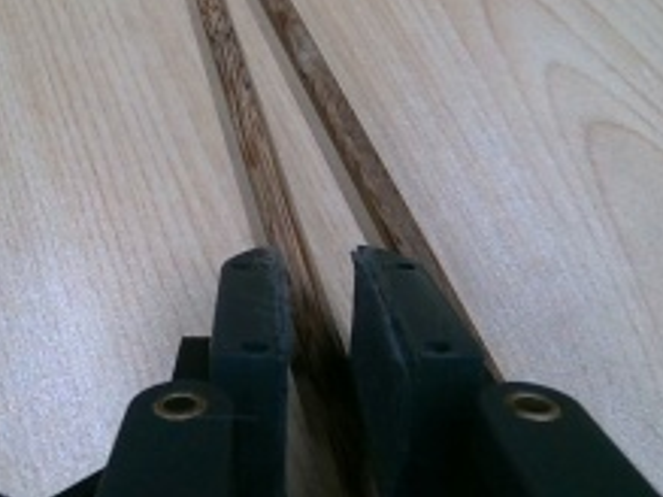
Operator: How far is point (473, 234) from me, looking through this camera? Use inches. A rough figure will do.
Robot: From the lens, point (473, 234) is about 5 inches away.
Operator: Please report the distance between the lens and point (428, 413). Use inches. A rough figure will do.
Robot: Measured from the camera, point (428, 413) is 3 inches away.
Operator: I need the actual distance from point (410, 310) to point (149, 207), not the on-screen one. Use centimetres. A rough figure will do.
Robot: Taking depth into account, point (410, 310) and point (149, 207) are 6 centimetres apart.
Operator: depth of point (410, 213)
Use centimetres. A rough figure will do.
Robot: Point (410, 213) sits 12 centimetres from the camera.
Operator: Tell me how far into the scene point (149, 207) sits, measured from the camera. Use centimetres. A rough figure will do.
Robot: In this image, the depth of point (149, 207) is roughly 12 centimetres.
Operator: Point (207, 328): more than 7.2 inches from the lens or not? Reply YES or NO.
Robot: NO
